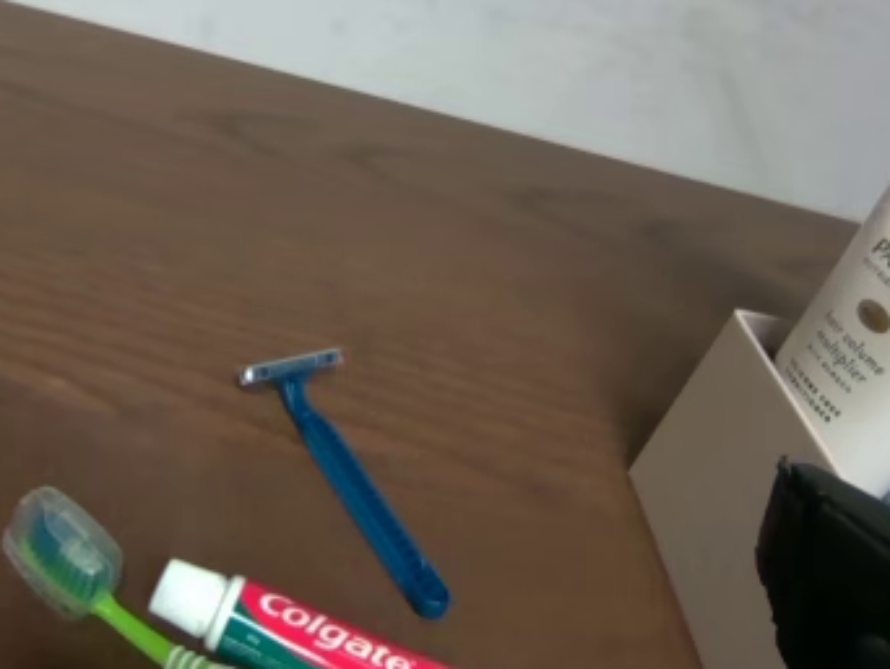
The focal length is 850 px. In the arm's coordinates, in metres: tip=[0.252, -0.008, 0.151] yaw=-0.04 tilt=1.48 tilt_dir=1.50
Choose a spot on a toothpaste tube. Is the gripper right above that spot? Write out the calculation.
Toothpaste tube: pixel (258, 628)
Going straight down, the gripper lands: below the picture
Gap right in the picture ~ 0.021 m
Gap up in the picture ~ 0.080 m
Picture right, in the arm's axes = (cos(yaw), sin(yaw)) = (cos(-0.04), sin(-0.04)) = (0.999, -0.040)
Picture up, in the arm's axes = (-sin(yaw), cos(yaw)) = (0.040, 0.999)
Move = gap right * picture right + gap up * picture up = 0.021 * (0.999, -0.040) + 0.080 * (0.040, 0.999) = (0.024, 0.079) m
Goal = tip + move = (0.252, -0.008) + (0.024, 0.079) = (0.276, 0.071) m
Distance to move = sqrt(0.024**2 + 0.079**2) = 0.083 m
Lined up (within 0.02 m)? 0.083 >= 0.02, so no
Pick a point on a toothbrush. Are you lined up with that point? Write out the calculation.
Toothbrush: pixel (61, 550)
Going straight down, the gripper lands: below the picture
Gap right in the picture ~ -0.039 m
Gap up in the picture ~ 0.095 m
Picture right, in the arm's axes = (cos(yaw), sin(yaw)) = (cos(-0.04), sin(-0.04)) = (0.999, -0.040)
Picture up, in the arm's axes = (-sin(yaw), cos(yaw)) = (0.040, 0.999)
Move = gap right * picture right + gap up * picture up = -0.039 * (0.999, -0.040) + 0.095 * (0.040, 0.999) = (-0.035, 0.096) m
Goal = tip + move = (0.252, -0.008) + (-0.035, 0.096) = (0.217, 0.088) m
Distance to move = sqrt((-0.035)**2 + 0.096**2) = 0.102 m
Lined up (within 0.02 m)? 0.102 >= 0.02, so no
